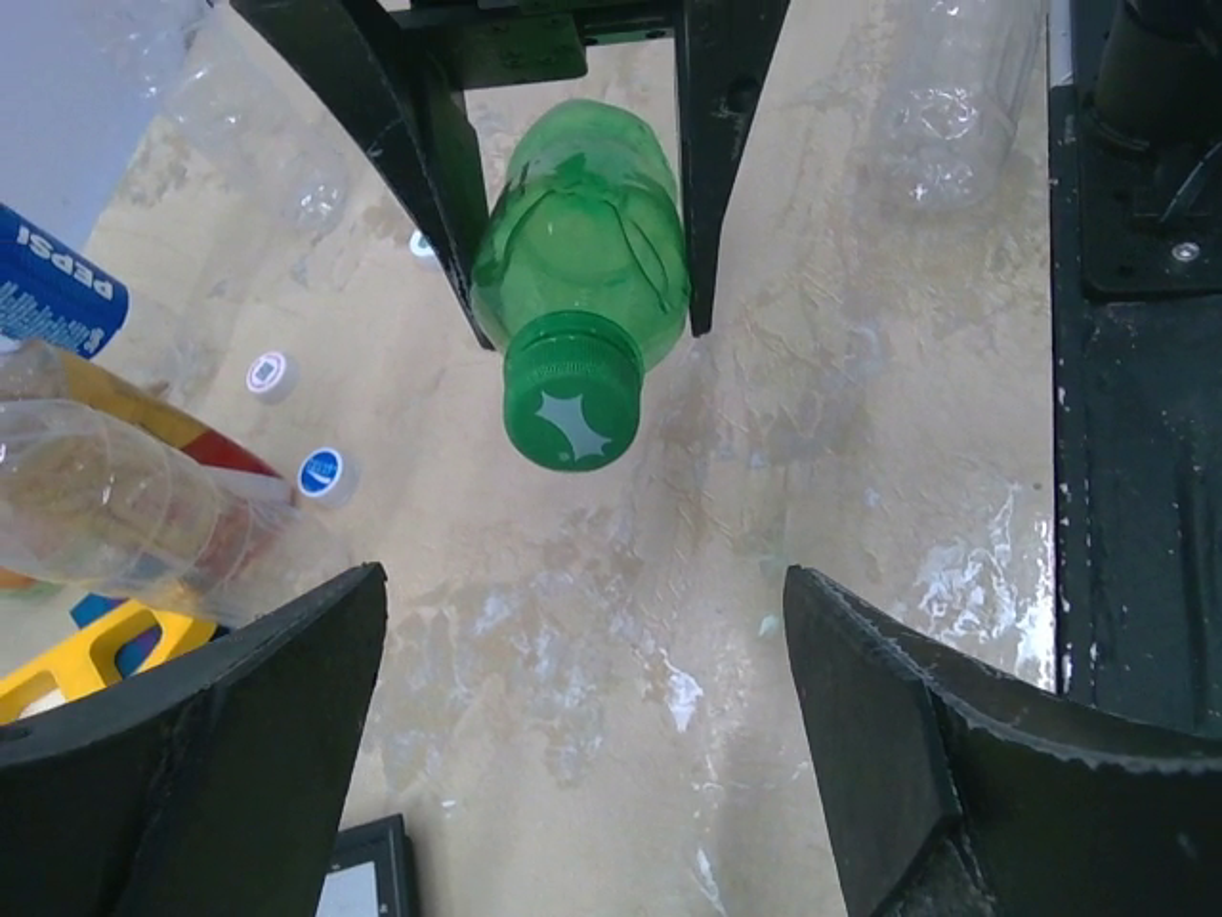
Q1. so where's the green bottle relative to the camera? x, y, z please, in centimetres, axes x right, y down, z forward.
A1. -0.9, -4.2, 17.7

